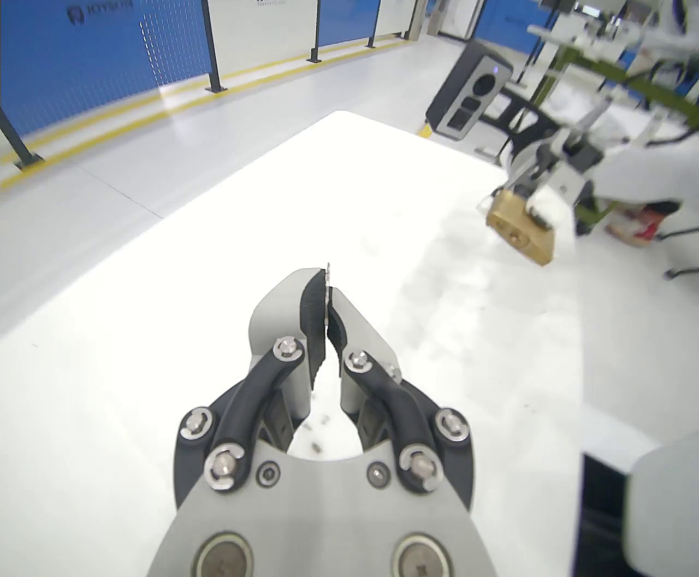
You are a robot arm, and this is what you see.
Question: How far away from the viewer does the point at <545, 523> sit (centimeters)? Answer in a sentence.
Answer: The point at <545, 523> lies at roughly 21.3 cm from the camera.

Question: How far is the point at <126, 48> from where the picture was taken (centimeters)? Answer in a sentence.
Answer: The depth of the point at <126, 48> is 140.4 cm.

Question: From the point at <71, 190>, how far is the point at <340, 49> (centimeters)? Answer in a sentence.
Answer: A straight line from the point at <71, 190> to the point at <340, 49> would be 344.6 cm long.

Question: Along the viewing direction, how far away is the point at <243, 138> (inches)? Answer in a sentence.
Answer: The depth of the point at <243, 138> is 66.2 in.

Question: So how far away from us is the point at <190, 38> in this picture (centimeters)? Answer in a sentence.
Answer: The camera is separated from the point at <190, 38> by 167.1 cm.

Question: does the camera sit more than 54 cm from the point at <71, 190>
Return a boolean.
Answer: true

